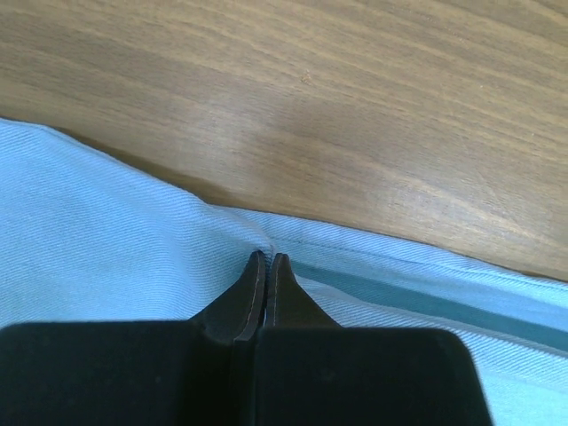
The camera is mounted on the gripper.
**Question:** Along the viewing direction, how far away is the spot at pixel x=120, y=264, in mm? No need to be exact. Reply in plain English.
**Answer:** About 172 millimeters from the camera.

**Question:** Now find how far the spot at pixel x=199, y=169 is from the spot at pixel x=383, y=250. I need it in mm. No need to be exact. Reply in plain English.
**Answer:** My estimate is 108 millimeters.

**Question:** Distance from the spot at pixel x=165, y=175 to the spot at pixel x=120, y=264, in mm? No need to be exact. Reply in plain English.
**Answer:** roughly 50 millimeters

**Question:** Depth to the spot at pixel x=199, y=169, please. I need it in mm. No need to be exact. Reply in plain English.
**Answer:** It's roughly 183 millimeters from the lens.

